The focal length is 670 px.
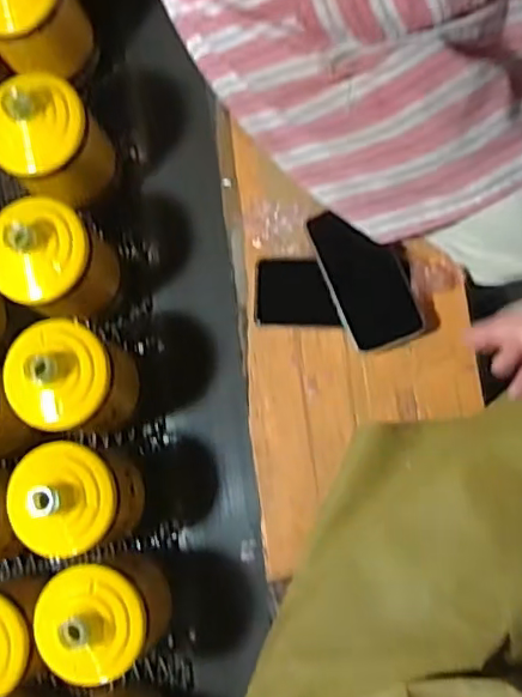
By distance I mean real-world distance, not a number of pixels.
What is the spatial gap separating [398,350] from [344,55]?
286mm

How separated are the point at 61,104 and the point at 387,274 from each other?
35.6 centimetres

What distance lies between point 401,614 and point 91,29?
684 mm

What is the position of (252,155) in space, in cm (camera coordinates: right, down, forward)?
(-1.0, -21.5, 76.7)

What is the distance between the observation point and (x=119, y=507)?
598 mm

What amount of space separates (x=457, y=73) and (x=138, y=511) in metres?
0.494

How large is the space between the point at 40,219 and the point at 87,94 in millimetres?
252

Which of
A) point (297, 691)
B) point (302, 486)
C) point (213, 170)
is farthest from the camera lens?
point (213, 170)

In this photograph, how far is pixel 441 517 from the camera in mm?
584

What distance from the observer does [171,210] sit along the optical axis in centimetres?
77.4

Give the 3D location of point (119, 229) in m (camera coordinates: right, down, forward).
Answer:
(-0.162, -0.135, 0.775)

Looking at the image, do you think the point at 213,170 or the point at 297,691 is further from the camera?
the point at 213,170

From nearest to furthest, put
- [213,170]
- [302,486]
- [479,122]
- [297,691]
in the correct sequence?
[297,691]
[479,122]
[302,486]
[213,170]

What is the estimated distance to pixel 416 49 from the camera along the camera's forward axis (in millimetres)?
595

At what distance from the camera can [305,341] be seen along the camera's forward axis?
0.722 m

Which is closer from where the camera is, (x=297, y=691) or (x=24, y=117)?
(x=297, y=691)

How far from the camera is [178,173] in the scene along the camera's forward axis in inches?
30.77

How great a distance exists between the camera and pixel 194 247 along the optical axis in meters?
0.763

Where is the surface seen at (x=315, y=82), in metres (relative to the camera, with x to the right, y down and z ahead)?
(0.050, -0.242, 0.632)

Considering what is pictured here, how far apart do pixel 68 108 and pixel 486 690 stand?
61.1 centimetres

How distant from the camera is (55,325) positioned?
62.0cm

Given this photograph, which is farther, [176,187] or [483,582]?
[176,187]

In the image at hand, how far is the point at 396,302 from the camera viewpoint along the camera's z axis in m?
0.693
